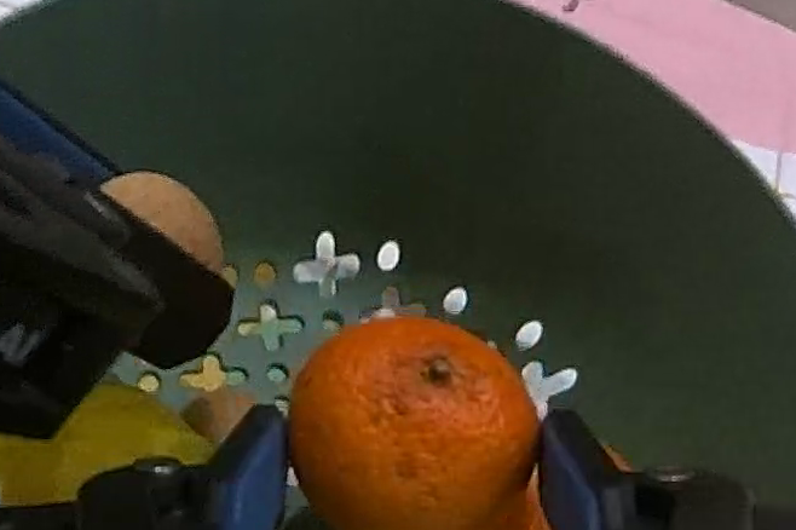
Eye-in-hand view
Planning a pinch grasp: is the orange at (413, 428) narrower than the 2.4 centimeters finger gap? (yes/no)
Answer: no
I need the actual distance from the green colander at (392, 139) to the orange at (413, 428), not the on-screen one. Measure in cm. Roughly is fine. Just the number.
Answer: 10
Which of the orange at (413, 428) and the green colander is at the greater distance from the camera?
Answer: green colander
